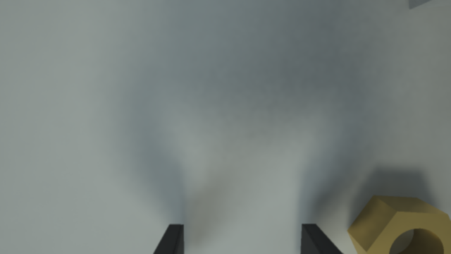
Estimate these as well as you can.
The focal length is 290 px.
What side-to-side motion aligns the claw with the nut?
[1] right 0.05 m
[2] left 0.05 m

1

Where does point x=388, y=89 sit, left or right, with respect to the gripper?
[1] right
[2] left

1

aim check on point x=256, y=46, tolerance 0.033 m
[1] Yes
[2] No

2

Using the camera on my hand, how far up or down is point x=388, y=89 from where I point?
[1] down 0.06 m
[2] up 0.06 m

2

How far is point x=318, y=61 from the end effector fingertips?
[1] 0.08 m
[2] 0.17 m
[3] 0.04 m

1

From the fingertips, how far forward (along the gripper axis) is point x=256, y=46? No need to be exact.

0.01 m

